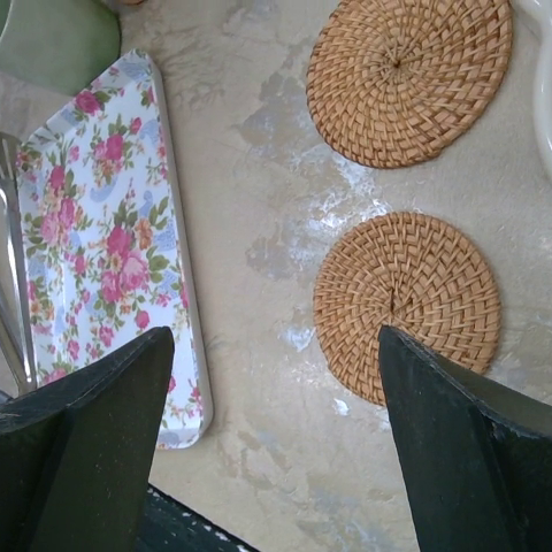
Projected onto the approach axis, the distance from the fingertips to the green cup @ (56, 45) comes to 273 mm.
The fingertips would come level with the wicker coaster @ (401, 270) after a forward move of 69 mm.
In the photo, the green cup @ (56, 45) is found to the left of the gripper.
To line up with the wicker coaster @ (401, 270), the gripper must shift right.
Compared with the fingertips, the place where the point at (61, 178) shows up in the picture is higher.
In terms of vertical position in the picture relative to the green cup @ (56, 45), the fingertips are further down.
